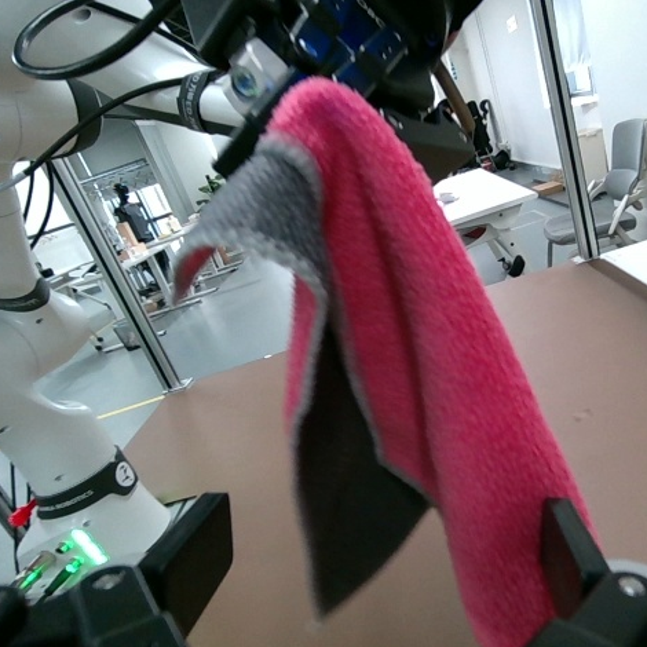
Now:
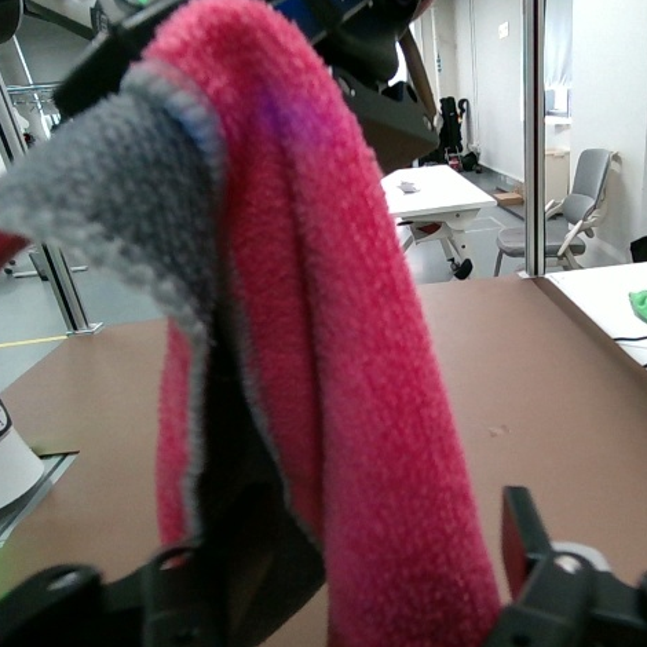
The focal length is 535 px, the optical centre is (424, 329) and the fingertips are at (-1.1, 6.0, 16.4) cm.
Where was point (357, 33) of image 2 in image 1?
[399, 78]
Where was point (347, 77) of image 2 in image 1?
[395, 114]
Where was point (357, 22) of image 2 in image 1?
[398, 70]
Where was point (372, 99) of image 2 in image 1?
[416, 127]
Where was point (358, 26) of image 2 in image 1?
[399, 73]
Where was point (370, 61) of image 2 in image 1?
[412, 97]
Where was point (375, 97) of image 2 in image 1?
[418, 124]
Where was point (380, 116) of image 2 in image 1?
[424, 138]
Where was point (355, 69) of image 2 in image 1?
[400, 106]
